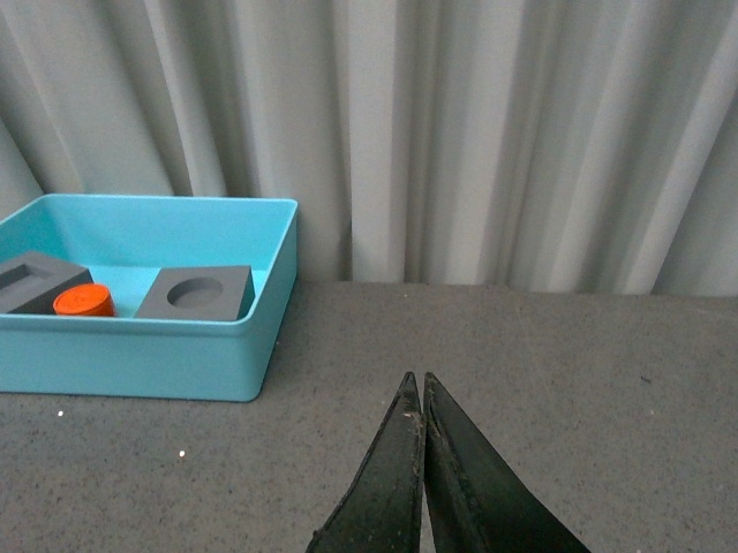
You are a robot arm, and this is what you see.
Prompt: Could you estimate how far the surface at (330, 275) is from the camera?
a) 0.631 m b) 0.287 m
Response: a)

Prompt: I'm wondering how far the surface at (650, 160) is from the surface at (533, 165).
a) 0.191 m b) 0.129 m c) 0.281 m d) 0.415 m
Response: b)

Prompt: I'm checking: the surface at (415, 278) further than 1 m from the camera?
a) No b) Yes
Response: a)

